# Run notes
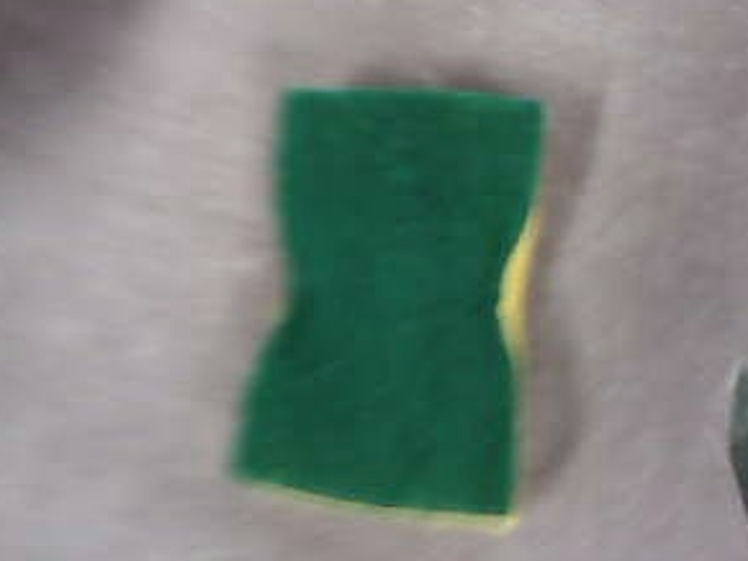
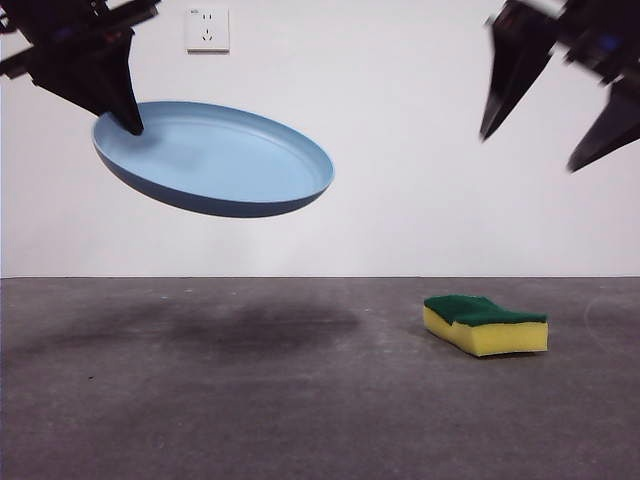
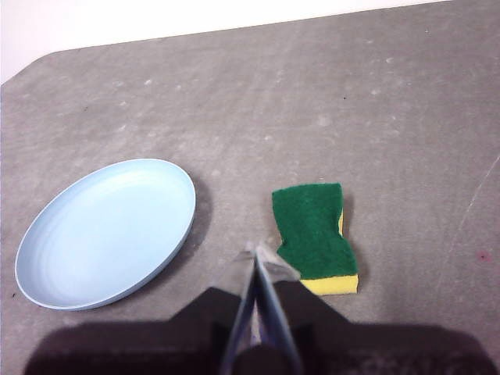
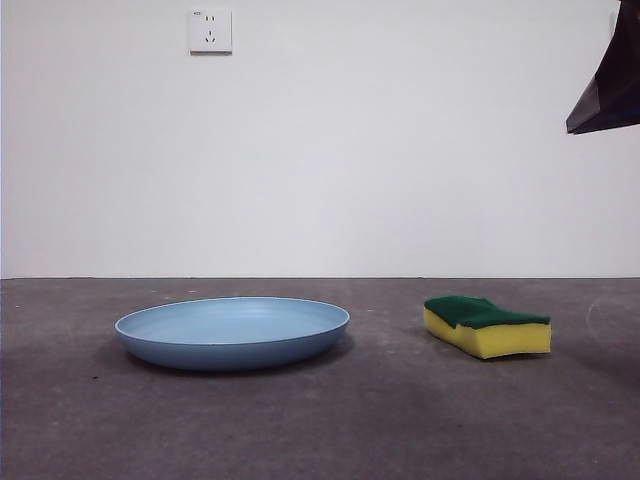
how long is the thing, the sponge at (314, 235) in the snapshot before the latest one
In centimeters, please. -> 10.3
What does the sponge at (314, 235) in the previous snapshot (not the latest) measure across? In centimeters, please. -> 5.8
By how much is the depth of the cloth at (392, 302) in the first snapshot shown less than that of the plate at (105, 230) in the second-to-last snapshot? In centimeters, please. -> 13.2
